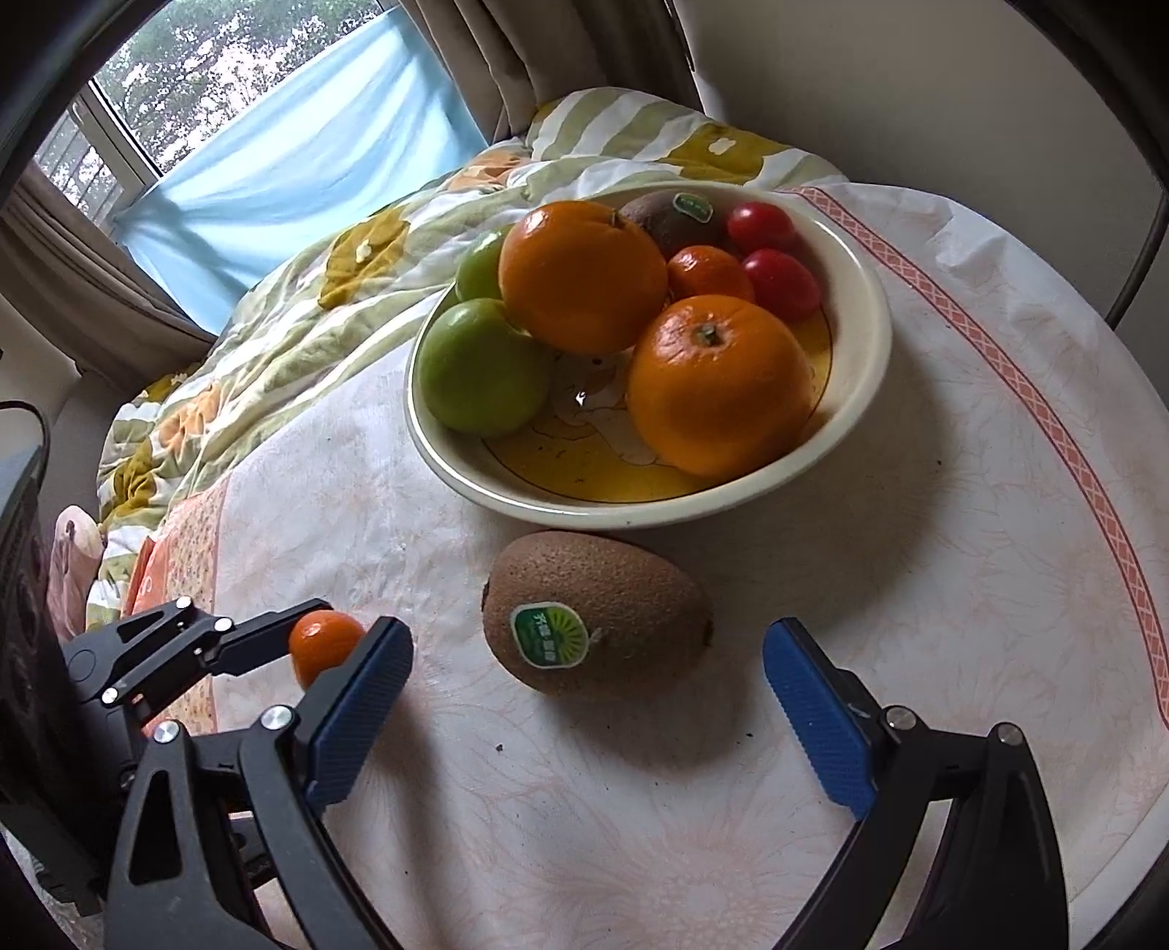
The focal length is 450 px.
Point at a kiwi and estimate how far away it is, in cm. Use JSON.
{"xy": [582, 614], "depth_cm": 10.6}
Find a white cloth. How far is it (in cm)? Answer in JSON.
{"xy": [947, 555], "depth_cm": 11.3}
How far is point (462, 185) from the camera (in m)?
0.769
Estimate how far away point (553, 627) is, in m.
0.108
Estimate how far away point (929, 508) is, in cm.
12.2
